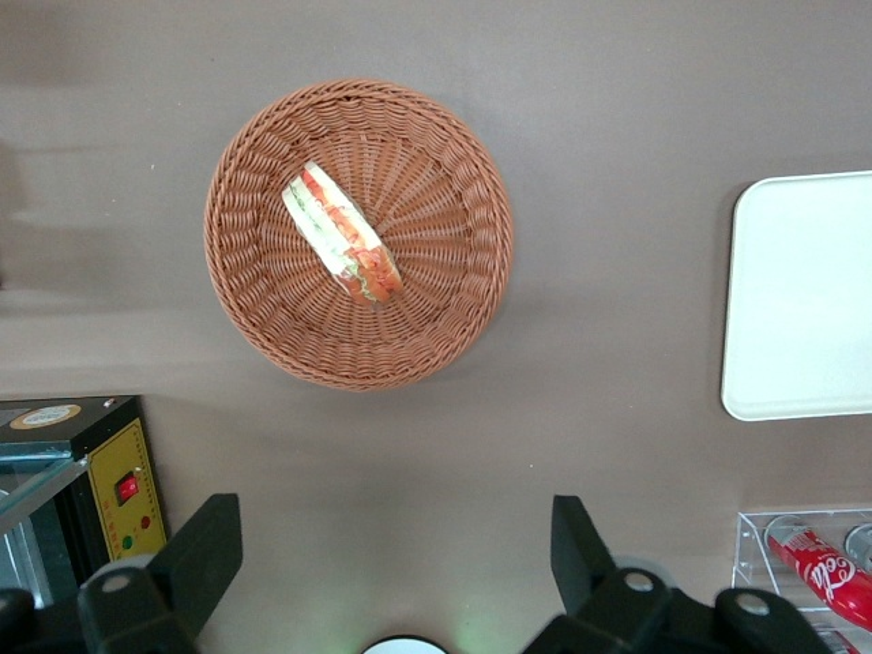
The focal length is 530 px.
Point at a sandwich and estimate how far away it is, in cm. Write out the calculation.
Location: (341, 233)
Opposite edges: (318, 252), (364, 218)
Apparent size = √((364 − 318)² + (252 − 218)²) = 57 px
True size ≈ 5.0 cm
Distance from the camera = focal length × true size / apparent size = 530 × 5.0 / 57 = 46.5 cm
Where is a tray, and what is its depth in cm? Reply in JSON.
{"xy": [800, 296], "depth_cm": 56.5}
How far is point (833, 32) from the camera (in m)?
0.499
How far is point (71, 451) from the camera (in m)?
0.481
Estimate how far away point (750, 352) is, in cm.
58.1
